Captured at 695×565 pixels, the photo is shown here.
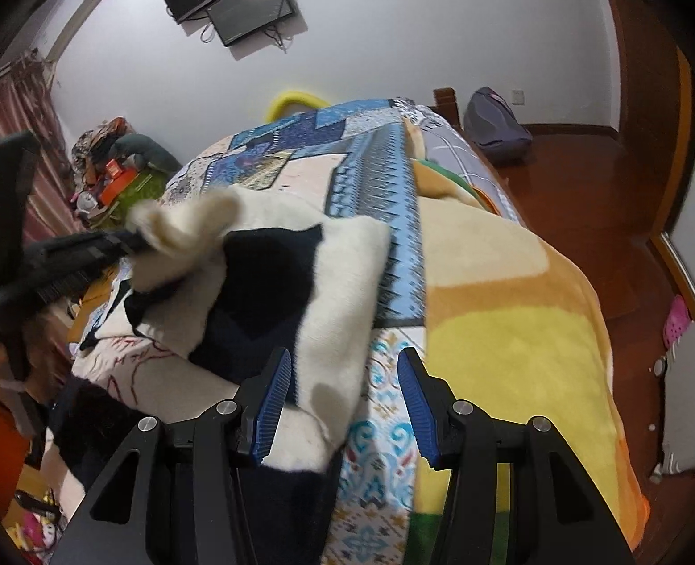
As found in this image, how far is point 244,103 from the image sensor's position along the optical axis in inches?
47.97

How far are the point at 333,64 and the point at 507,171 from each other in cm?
100.9

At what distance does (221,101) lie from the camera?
46.94 inches

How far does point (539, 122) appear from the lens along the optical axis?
1.175 metres

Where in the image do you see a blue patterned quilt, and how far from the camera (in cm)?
(377,180), 26.3 cm

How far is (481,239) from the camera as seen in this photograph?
19.5 cm

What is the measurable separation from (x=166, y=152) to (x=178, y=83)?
468 mm

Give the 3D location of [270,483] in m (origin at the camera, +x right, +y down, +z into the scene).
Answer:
(-0.042, 0.109, 0.117)

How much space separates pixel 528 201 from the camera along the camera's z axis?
3.056 ft

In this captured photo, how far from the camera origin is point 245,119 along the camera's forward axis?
1.296 metres

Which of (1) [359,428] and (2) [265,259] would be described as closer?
(1) [359,428]

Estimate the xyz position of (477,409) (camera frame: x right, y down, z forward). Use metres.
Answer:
(0.040, 0.038, 0.071)

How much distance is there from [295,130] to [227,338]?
61.3 cm

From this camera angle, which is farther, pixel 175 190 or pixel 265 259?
pixel 175 190

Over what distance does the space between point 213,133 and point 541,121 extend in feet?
6.602

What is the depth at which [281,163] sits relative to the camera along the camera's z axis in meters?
0.379

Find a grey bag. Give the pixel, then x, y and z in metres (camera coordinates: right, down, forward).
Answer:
(494, 122), at (0.692, -0.753, 0.996)

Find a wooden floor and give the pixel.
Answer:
(572, 180)

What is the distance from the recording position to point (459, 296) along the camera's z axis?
18.2 centimetres

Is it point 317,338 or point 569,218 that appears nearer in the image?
point 317,338
